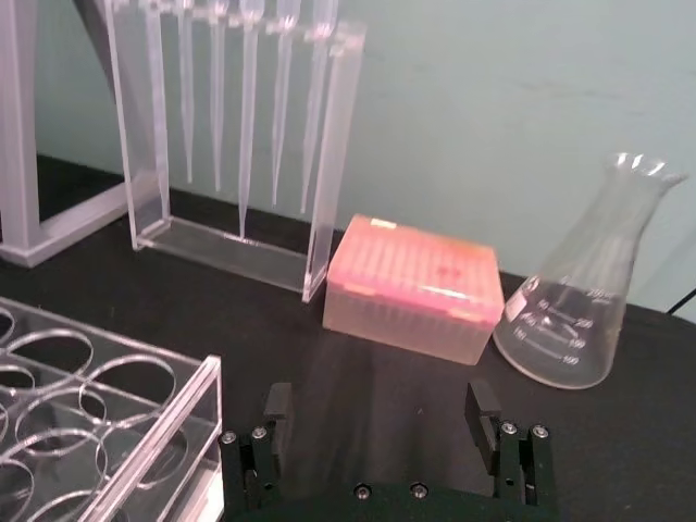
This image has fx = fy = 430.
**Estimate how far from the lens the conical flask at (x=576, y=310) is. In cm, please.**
The conical flask at (x=576, y=310) sits about 26.9cm away.

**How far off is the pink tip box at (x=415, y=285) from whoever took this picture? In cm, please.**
About 28.4cm.

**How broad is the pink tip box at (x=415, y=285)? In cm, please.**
About 11.8cm across.

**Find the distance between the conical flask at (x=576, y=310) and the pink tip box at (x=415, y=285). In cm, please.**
Roughly 10.2cm in a straight line.

